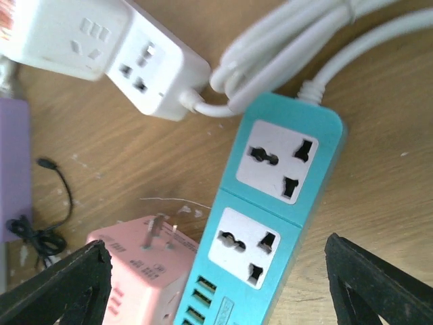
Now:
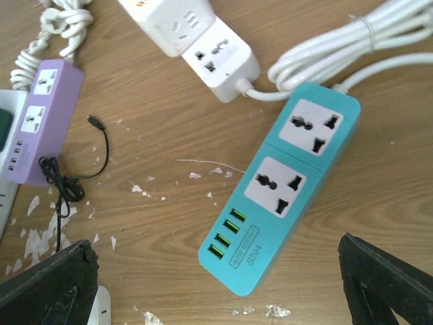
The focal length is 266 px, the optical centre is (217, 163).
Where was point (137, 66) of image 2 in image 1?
[76, 86]
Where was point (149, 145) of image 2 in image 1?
[109, 182]
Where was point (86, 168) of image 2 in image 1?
[59, 213]
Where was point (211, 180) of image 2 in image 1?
[181, 221]
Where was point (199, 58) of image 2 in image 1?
[126, 74]
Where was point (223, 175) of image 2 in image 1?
[193, 214]
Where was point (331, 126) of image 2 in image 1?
[304, 158]
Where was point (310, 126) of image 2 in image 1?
[276, 160]
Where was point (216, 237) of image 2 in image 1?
[188, 310]
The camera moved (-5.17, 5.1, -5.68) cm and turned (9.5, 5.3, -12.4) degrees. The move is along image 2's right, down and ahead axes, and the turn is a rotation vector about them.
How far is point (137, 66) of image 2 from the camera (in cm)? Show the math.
In image 1: (76, 86)
Lens distortion: small
Without the rotation = (76, 86) rotated by (-9.5, -5.3, 12.4) degrees = (66, 98)
Disparity in x = 66 - 137 = -71 px
Pixels from centre = 66 - 217 = -151 px
Depth = (focal length × move right - pixels from centre × move ahead) / disparity = (266 × (-5.17) - (-151) × (-5.68)) / (-71) = (-1375.22 - 857.68) / (-71) = -2232.9 / (-71) = 31.4 cm
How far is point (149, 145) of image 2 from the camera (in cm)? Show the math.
In image 1: (109, 182)
Lens distortion: small
Without the rotation = (109, 182) rotated by (-9.5, -5.3, 12.4) degrees = (70, 201)
Disparity in x = 70 - 149 = -79 px
Pixels from centre = 70 - 217 = -147 px
Depth = (focal length × move right - pixels from centre × move ahead) / disparity = (266 × (-5.17) - (-147) × (-5.68)) / (-79) = (-1375.22 - 834.96) / (-79) = -2210.18 / (-79) = 28.0 cm
